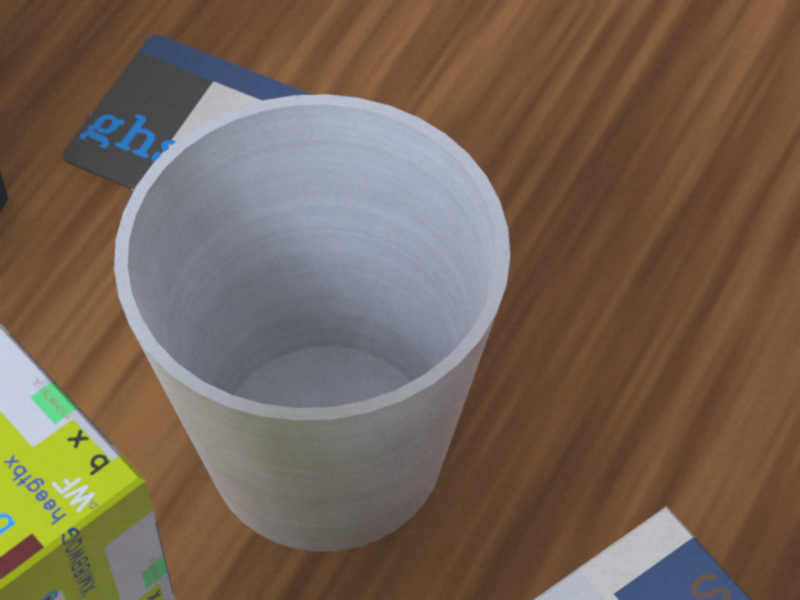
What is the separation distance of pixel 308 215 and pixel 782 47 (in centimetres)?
18.1

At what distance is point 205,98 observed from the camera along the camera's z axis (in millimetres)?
567

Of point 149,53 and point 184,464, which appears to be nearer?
point 184,464

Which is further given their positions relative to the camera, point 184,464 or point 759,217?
point 759,217

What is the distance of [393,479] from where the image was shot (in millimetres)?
450

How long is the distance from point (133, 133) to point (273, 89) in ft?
0.144

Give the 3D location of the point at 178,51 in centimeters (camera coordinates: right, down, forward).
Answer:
(-6.7, -7.6, 57.7)

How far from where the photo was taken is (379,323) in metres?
0.503

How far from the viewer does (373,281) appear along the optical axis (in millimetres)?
492

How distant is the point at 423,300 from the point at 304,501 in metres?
0.064

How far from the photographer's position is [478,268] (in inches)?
17.51

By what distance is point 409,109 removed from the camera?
56.5 centimetres

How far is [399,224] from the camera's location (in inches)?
18.56

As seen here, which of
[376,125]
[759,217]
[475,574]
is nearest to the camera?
[376,125]

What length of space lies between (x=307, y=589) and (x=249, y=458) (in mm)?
63

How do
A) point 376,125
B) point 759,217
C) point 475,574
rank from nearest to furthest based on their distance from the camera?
point 376,125
point 475,574
point 759,217

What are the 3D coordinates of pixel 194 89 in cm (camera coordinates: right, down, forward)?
(-6.2, -6.3, 56.9)

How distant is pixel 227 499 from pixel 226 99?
0.139 meters

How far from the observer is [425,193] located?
1.501 feet

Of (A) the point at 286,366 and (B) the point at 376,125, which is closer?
(B) the point at 376,125

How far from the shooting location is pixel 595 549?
1.595 ft

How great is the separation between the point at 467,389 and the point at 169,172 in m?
0.086

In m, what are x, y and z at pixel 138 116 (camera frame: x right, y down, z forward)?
(-0.078, -0.054, 0.563)
